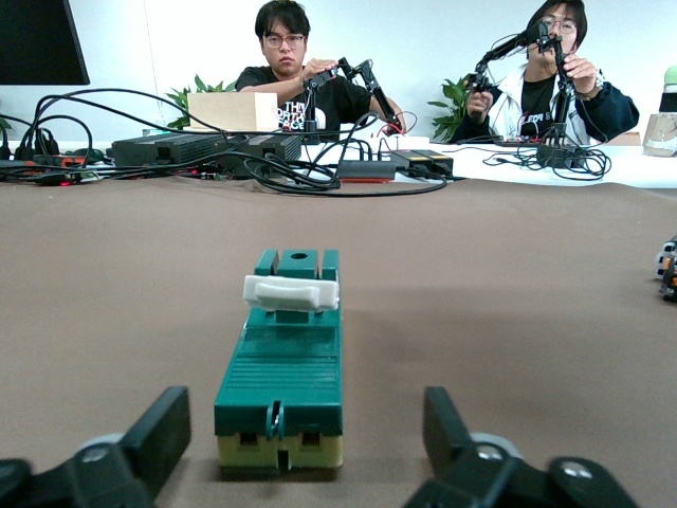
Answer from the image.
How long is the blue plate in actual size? Not in the image.
